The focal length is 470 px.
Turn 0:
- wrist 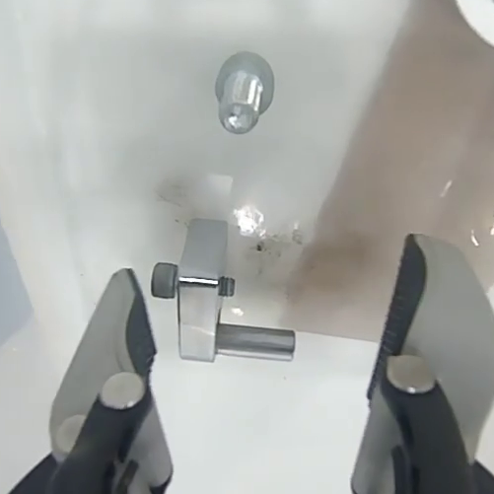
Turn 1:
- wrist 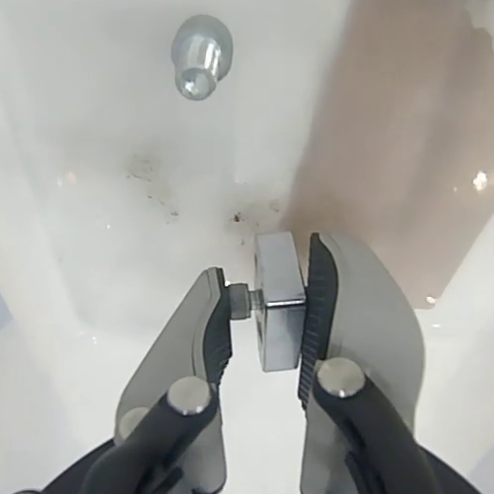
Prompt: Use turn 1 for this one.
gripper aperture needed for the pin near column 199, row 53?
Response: It's about 0.5 in across.

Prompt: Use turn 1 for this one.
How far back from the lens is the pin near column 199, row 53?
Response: 3.9 in or so.

